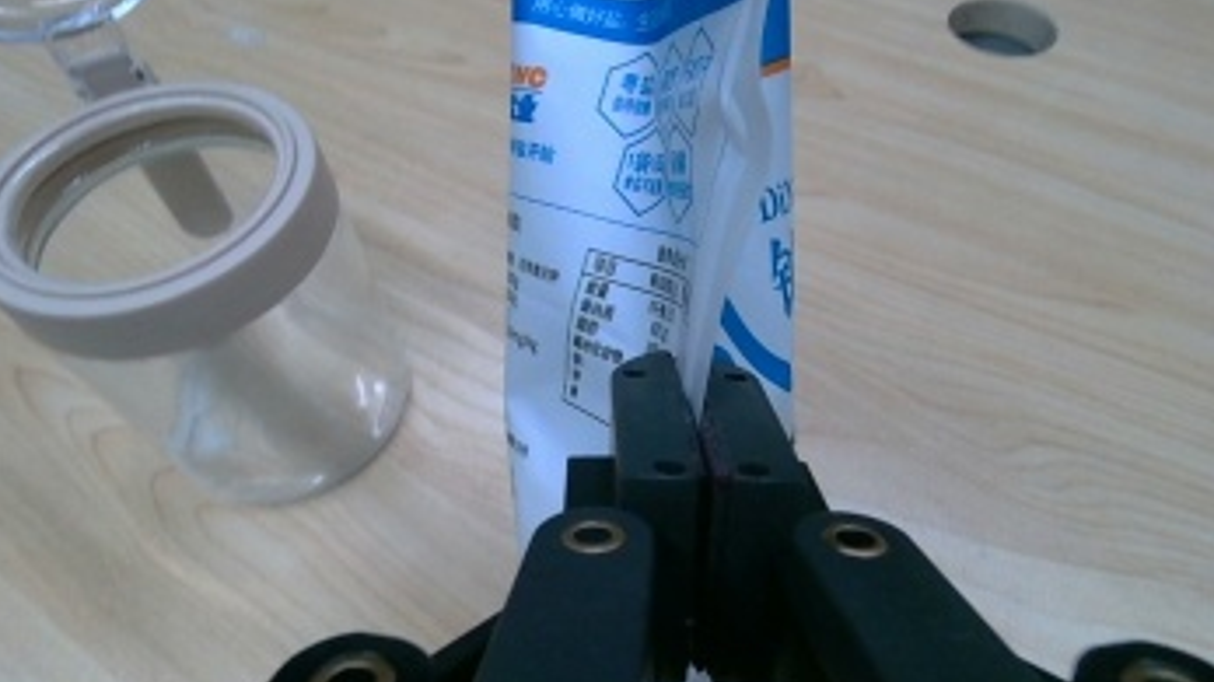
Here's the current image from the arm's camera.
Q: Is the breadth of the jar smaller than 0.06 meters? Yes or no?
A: no
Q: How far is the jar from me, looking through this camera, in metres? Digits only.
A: 0.307
